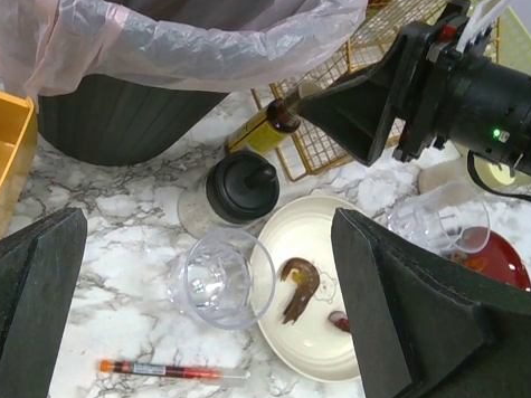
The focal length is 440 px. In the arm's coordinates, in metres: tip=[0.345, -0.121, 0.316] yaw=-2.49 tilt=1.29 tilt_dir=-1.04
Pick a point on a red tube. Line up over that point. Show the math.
Red tube: at (169, 371)
Spot straight below the gripper: (95, 297)
Gap right in the image ≈ 0.073 m
Gap up in the image ≈ -0.064 m
Image right, in the arm's axes = (cos(yaw), sin(yaw)) = (cos(-2.49), sin(-2.49)) = (-0.795, -0.606)
Image up, in the arm's axes = (-sin(yaw), cos(yaw)) = (0.606, -0.795)
Move = gap right × image right + gap up × image up = 0.073 × (-0.795, -0.606) + (-0.064) × (0.606, -0.795) = (-0.097, 0.007) m
New position = tip + move = (0.345, -0.121) + (-0.097, 0.007) = (0.248, -0.114) m
Distance to move = √((-0.097)² + 0.007²) = 0.097 m
Lined up before the move (within 0.02 m)? 0.097 ≥ 0.02, so no
